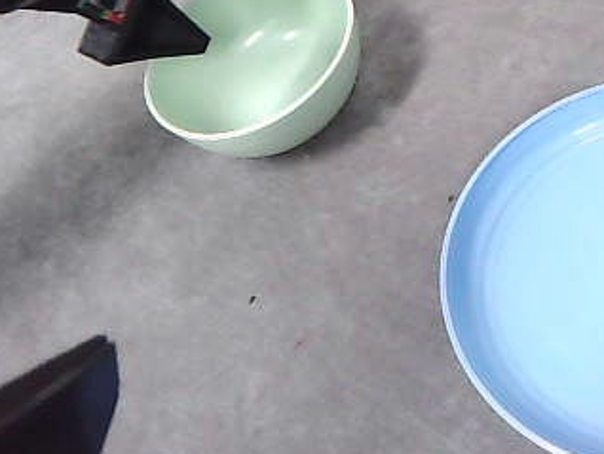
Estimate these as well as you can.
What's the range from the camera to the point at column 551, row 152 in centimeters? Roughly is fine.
About 44cm

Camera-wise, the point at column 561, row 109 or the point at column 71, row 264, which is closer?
The point at column 561, row 109

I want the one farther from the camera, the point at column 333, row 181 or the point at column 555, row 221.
The point at column 333, row 181

